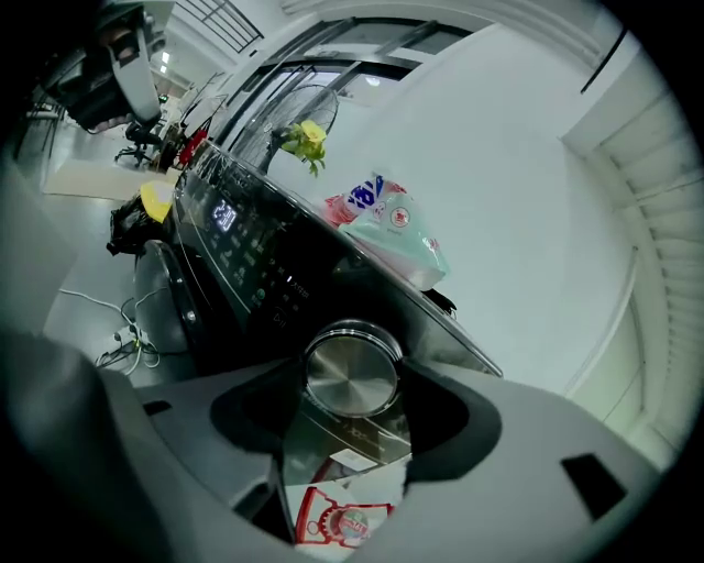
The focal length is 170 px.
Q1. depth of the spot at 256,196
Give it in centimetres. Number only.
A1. 12.9

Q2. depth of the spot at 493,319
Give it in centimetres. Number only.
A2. 63.3

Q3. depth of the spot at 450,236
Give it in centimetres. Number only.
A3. 74.3

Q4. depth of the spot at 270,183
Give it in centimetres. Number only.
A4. 12.7

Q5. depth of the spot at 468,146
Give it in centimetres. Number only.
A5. 68.3

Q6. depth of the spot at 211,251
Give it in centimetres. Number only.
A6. 14.0

